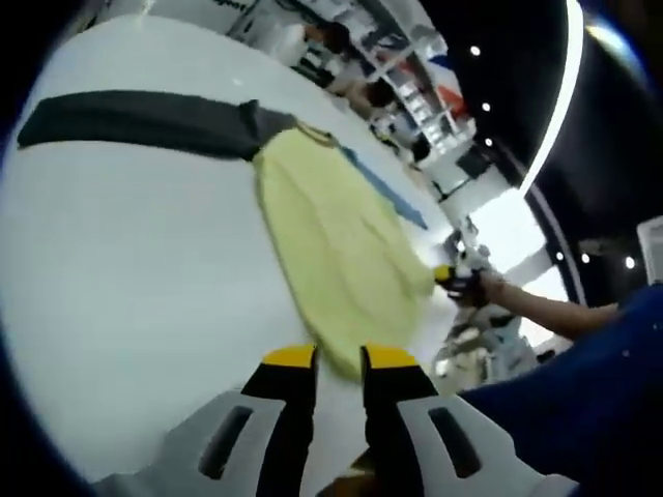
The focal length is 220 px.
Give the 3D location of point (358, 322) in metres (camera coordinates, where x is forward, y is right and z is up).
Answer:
(0.214, 0.022, -0.075)

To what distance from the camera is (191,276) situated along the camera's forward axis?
12.1cm

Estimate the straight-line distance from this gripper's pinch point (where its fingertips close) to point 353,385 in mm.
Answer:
83

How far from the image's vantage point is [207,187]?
0.540ft

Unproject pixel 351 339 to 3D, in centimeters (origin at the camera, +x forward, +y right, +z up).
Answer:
(19.3, 1.4, -8.4)

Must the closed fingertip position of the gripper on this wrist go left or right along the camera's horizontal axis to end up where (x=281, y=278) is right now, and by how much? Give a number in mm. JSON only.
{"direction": "left", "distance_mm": 44}

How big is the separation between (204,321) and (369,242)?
10.11 inches

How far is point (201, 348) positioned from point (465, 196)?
595.5 centimetres

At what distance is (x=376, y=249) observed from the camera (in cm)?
33.5

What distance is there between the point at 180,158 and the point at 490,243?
19.091 feet

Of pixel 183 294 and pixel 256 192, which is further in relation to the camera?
pixel 256 192

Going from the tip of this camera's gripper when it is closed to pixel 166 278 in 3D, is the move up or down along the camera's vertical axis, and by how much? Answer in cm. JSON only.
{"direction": "up", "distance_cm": 3.2}

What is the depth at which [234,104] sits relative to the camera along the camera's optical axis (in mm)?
265

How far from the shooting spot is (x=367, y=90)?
4.823 ft

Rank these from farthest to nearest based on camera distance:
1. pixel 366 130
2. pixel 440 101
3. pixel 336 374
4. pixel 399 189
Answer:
pixel 440 101, pixel 366 130, pixel 399 189, pixel 336 374

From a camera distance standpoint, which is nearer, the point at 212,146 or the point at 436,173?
the point at 212,146

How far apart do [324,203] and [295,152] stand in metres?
0.097

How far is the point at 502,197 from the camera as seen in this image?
4.229 m

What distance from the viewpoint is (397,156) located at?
136.4cm

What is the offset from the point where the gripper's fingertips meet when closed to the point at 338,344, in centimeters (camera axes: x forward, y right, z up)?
(5.2, 0.4, -3.2)

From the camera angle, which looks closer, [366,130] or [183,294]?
[183,294]

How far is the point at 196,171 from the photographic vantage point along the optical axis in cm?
16.2

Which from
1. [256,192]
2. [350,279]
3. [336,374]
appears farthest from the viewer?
[350,279]

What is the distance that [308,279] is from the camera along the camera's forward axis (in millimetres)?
197

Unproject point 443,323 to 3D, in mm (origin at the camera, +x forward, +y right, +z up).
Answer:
(400, 222, -156)

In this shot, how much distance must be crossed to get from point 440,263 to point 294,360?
25.61 inches

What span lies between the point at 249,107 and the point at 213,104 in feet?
0.187
